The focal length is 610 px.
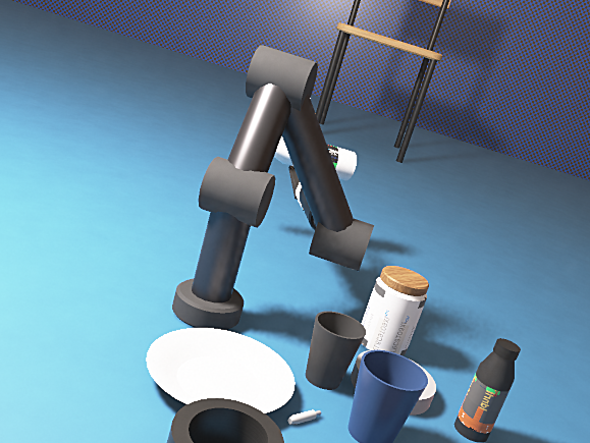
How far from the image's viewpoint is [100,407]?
0.64 metres

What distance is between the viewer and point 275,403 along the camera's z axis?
689 millimetres

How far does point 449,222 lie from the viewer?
1.81 metres

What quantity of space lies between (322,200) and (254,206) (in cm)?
13.6

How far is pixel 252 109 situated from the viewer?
0.82 meters

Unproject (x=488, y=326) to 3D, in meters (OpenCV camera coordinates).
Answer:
(0.362, 0.196, 1.128)

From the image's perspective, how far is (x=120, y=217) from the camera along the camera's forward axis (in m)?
1.13

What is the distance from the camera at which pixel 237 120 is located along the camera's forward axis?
2.39 m

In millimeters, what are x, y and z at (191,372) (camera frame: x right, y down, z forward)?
(-123, 179, 729)

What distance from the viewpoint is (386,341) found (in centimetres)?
88.7

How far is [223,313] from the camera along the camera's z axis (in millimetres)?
831

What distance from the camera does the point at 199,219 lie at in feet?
4.06

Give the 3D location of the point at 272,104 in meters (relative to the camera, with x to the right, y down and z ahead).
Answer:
(-0.030, -0.156, 0.820)

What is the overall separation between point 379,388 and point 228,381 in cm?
18.6

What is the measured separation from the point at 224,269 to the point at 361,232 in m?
0.21
